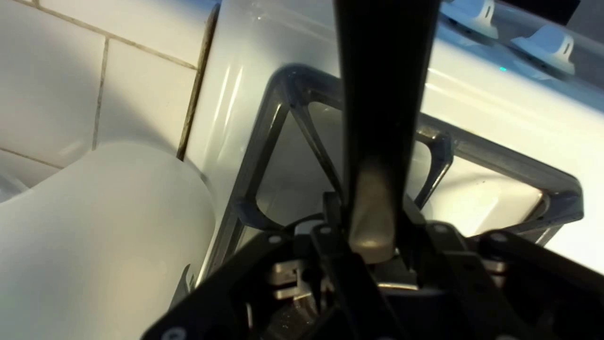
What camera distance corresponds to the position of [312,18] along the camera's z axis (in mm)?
220

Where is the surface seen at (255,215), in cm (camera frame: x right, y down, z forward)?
(-3.9, 3.4, 27.3)

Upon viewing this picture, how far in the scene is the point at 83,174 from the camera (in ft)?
0.69

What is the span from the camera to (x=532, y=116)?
0.25m

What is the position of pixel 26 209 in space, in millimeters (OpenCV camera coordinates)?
(-136, 18, 170)

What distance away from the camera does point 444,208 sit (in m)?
0.32

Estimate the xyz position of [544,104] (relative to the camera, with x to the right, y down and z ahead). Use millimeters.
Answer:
(167, -48, 241)

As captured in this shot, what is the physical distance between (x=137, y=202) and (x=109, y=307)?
0.07 meters

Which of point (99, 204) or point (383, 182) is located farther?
point (99, 204)

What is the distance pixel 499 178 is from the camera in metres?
0.29

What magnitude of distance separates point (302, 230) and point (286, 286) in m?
0.03

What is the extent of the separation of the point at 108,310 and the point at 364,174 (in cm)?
12.5

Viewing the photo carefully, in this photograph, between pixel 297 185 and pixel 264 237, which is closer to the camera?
pixel 264 237

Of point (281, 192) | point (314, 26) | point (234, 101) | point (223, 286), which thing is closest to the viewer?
point (223, 286)

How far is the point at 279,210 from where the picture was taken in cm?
30.4

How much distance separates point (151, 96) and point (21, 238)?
123 millimetres

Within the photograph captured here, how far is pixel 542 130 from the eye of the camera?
0.25 m

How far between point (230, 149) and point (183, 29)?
8.6 cm

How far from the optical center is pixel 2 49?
22.9cm

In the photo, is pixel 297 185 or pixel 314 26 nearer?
pixel 314 26

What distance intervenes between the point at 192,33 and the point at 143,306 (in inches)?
6.45

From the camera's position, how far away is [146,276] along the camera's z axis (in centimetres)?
17.6

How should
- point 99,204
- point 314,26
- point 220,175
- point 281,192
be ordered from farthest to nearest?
1. point 281,192
2. point 220,175
3. point 314,26
4. point 99,204
